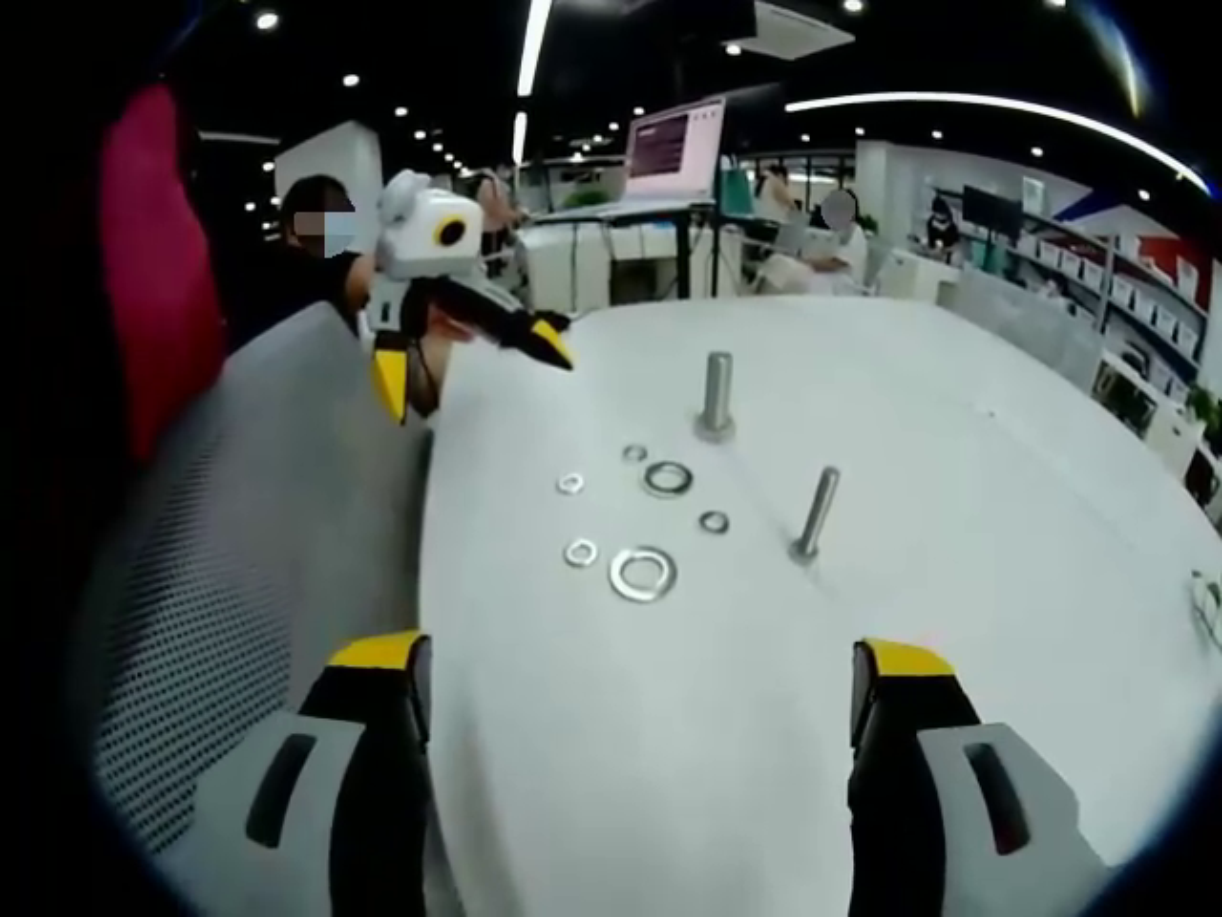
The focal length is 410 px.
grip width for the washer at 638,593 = 3.6 centimeters
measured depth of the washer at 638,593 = 20.1 centimeters
